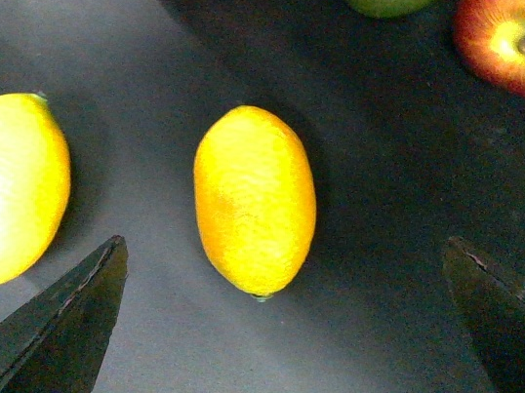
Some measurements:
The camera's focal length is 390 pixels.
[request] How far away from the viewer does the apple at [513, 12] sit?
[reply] About 15.9 cm.
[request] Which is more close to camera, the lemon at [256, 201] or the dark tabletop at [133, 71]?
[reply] The lemon.
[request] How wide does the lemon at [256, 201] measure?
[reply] About 5.1 cm.
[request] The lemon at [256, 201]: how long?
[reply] About 8.2 cm.
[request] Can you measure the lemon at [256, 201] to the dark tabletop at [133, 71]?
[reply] About 11.3 cm.
